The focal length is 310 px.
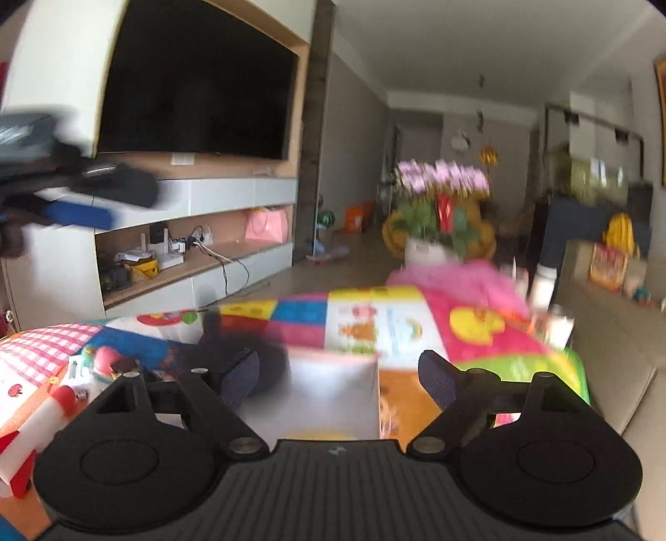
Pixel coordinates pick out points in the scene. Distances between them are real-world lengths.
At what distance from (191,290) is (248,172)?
0.967 meters

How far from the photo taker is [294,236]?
101.96 inches

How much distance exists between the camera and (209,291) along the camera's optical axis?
1708 millimetres

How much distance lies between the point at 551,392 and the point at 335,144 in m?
3.900

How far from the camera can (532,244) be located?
6.789 feet

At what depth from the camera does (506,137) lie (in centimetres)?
440.6

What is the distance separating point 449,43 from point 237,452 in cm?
413.6

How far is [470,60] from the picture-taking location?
301.5cm

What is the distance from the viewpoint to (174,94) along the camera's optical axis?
1.220 m

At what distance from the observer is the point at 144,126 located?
3.703 feet

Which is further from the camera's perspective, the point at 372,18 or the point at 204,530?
the point at 372,18

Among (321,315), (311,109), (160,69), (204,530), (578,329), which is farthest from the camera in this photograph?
(311,109)

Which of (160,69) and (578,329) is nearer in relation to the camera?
(160,69)

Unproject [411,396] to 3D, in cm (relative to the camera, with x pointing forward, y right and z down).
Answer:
(38.7, 9.7, 15.6)

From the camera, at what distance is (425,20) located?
231.8 centimetres

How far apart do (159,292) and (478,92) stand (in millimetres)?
5181

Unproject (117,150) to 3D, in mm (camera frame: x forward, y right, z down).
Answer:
(1037, -988, -584)

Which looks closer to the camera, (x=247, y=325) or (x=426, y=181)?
(x=247, y=325)

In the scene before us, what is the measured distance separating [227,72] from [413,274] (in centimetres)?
167.2

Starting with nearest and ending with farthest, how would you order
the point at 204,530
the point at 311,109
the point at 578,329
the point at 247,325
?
1. the point at 204,530
2. the point at 247,325
3. the point at 578,329
4. the point at 311,109

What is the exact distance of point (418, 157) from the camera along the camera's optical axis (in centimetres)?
549.9

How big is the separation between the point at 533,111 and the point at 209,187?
5.331 m

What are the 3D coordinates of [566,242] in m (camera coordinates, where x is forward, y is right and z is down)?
(1.697, 1.564, -0.261)
